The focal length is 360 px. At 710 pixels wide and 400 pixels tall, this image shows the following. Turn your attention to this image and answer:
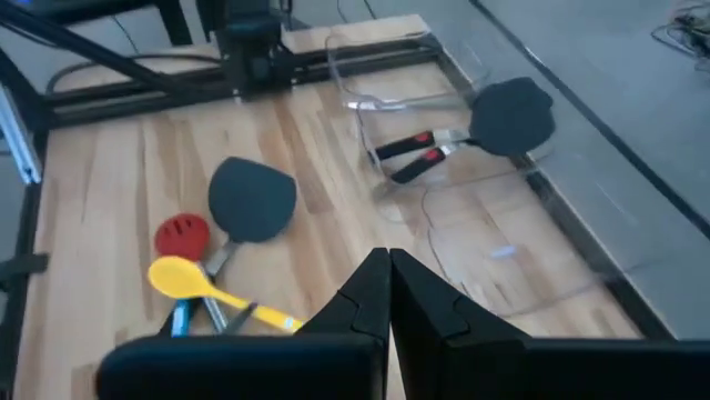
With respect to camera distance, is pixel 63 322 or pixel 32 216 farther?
pixel 32 216

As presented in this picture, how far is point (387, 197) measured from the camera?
565 millimetres

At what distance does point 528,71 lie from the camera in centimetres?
226.7

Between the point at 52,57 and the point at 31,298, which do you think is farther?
the point at 52,57

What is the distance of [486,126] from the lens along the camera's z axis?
0.552 meters

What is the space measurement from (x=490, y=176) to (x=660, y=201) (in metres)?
1.683

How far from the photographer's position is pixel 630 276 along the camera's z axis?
0.488 meters

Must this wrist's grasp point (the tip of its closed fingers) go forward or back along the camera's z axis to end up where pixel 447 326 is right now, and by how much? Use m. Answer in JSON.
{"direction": "back", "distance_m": 0.047}

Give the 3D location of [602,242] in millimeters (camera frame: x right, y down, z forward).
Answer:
(353, 59, 512)

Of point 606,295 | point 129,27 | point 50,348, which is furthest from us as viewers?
point 129,27

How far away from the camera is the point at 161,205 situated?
1.735 ft

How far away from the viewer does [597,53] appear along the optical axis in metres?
2.424

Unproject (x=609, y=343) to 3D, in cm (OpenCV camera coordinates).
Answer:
(2.5, 1.4, 3.6)

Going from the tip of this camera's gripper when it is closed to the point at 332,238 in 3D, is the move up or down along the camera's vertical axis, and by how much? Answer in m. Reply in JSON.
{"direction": "down", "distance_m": 0.034}

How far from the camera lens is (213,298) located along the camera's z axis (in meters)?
0.433

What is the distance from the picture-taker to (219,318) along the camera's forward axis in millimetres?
428

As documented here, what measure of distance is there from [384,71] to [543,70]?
2.004 metres

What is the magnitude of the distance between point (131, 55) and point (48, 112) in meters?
0.206

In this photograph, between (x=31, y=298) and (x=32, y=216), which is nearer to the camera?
(x=31, y=298)

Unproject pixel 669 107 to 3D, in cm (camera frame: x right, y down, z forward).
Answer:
(188.1, -56.2, 214.8)

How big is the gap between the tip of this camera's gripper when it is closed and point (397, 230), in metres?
0.427

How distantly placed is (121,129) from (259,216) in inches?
12.57

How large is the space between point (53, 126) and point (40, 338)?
0.359 m

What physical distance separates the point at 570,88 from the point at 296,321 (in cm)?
239.0

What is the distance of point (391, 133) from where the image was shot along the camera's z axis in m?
0.641

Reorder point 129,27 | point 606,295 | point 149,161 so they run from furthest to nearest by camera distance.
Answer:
point 129,27 > point 149,161 > point 606,295

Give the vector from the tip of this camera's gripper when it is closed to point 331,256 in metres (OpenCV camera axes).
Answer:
(-0.044, 0.057, 0.393)
